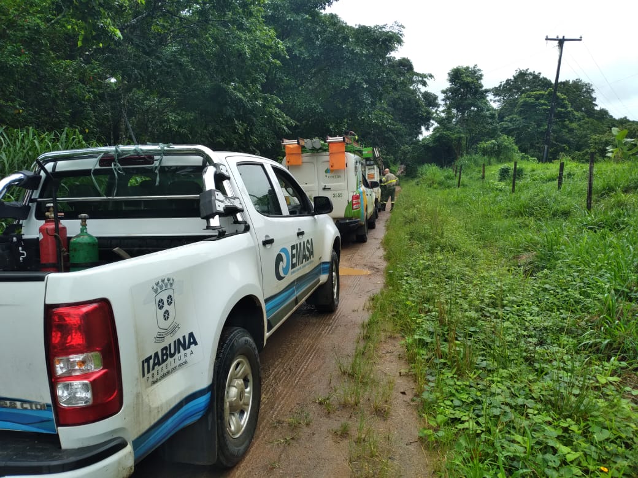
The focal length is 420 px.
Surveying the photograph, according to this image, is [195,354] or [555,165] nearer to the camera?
[195,354]

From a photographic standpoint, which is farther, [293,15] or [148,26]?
[293,15]

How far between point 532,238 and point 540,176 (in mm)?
11025

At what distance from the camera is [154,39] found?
29.7 ft

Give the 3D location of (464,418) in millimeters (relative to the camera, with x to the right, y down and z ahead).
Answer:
(967, 1200, 2822)

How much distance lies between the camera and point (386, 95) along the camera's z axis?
91.9 feet

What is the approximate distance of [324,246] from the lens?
498 cm

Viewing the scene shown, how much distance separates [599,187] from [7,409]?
10.8 metres

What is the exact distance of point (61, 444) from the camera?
1.57 metres

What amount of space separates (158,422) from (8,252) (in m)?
1.74

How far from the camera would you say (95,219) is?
3113 millimetres

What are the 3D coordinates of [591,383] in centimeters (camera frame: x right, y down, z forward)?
(196, 104, 305)

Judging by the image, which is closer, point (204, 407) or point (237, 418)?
point (204, 407)

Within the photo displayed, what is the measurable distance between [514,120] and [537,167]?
21.9m

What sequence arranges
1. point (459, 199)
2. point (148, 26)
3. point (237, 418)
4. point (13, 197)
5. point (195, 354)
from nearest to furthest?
point (195, 354) → point (237, 418) → point (13, 197) → point (148, 26) → point (459, 199)

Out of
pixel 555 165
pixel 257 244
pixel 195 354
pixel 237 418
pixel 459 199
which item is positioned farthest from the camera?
pixel 555 165

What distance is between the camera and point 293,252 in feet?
12.5

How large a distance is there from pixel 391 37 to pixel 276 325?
1902 centimetres

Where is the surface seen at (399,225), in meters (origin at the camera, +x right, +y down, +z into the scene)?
(2.21, -0.36, 11.67)

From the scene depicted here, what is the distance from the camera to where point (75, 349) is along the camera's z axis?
1536 mm

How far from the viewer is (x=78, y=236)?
8.53ft

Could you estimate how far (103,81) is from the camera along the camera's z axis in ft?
31.3

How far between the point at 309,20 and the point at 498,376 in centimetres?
1627
